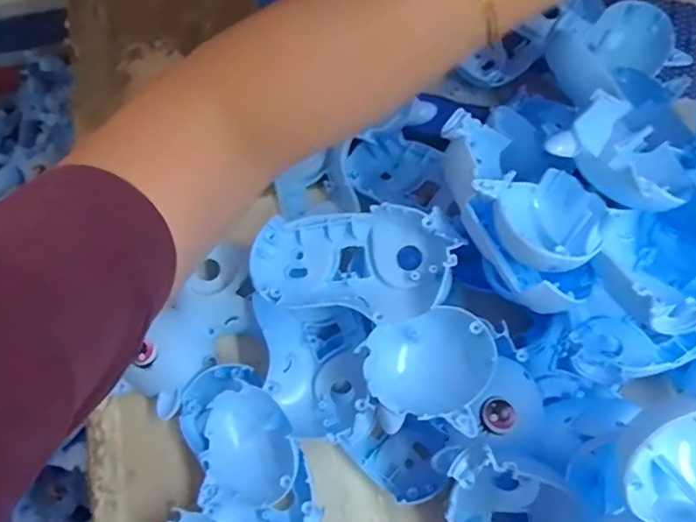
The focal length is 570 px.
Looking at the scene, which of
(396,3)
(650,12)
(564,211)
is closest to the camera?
(396,3)

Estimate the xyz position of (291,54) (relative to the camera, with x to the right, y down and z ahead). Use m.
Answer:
(-0.026, -0.095, 0.261)

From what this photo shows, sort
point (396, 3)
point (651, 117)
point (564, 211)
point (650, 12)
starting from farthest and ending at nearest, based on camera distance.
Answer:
1. point (650, 12)
2. point (651, 117)
3. point (564, 211)
4. point (396, 3)

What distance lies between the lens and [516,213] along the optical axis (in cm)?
33.0

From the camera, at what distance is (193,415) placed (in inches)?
14.89

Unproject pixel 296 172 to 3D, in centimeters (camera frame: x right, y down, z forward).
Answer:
(-3.9, -6.6, 42.8)

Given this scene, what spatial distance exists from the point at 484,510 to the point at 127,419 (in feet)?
0.817

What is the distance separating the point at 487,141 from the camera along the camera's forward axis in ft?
1.136

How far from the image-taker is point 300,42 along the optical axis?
0.260m

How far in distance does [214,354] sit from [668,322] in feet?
0.929

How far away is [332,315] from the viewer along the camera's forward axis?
38.0 cm

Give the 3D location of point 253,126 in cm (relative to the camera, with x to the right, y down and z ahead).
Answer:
(-4.4, -6.2, 26.4)

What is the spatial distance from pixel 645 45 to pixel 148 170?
0.374 metres

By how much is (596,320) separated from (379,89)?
19.2 cm

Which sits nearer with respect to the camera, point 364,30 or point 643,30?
point 364,30

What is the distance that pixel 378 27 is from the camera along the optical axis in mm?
260

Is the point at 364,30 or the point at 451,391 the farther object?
the point at 451,391

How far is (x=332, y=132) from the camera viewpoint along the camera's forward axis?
0.972 ft

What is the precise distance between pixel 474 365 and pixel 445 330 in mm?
26

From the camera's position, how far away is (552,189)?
0.325 m

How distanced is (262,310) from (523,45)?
0.287 metres

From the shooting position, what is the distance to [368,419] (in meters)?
0.342
